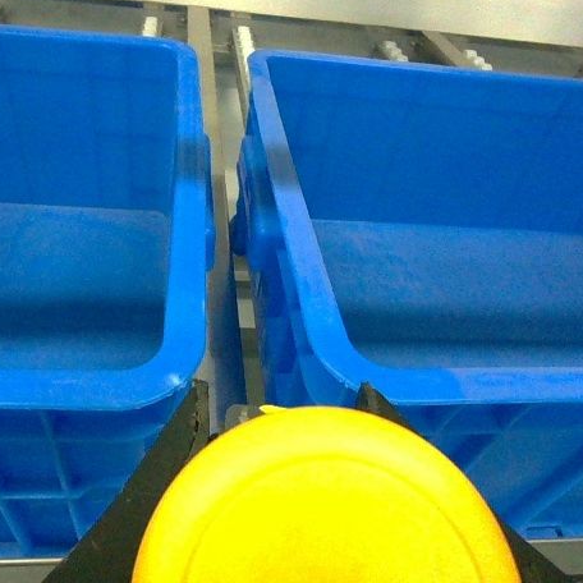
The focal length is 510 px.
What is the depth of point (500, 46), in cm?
100.6
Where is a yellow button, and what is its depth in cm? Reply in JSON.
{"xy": [329, 500], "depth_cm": 6.8}
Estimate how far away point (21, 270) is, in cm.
42.5
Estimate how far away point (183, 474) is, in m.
0.073
